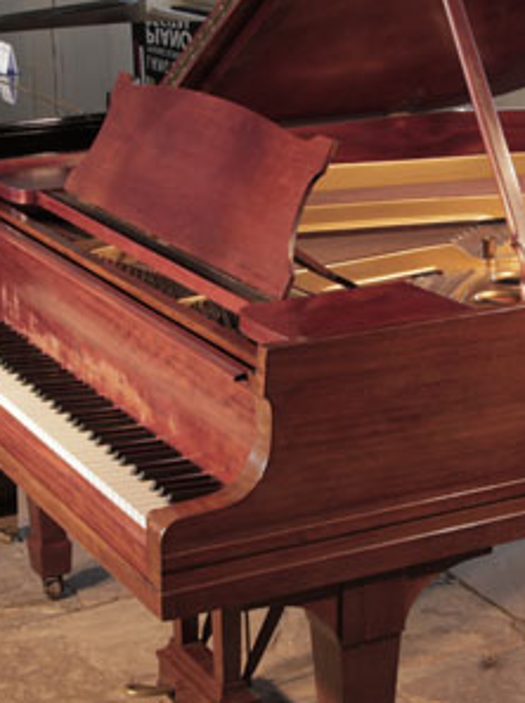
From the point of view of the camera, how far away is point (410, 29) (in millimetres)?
3222

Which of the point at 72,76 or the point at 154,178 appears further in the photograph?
the point at 72,76

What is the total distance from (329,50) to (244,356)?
1278mm

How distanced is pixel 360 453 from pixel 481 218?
4.15 ft

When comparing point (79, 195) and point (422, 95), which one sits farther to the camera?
point (422, 95)

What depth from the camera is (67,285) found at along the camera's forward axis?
2.52 metres

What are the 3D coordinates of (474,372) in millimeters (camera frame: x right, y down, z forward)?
(285, 29, 2092)

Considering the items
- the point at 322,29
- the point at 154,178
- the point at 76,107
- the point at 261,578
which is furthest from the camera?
the point at 76,107

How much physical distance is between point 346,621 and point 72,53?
8.86ft

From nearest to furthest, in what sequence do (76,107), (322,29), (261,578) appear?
1. (261,578)
2. (322,29)
3. (76,107)

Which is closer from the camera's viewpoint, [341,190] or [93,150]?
[93,150]

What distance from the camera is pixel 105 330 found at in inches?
94.6

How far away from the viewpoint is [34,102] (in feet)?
12.3

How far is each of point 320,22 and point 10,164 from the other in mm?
665

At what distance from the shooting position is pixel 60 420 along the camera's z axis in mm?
2376

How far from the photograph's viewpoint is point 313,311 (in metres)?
2.06

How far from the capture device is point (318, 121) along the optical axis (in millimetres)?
3502

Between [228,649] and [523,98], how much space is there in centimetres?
381

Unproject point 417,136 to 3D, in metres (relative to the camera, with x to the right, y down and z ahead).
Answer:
(0.36, -0.50, 3.59)

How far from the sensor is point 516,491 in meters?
2.18

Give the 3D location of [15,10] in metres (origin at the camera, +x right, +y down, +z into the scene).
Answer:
(-0.85, -1.17, 5.38)

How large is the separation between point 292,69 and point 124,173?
66cm

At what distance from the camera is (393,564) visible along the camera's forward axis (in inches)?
82.9
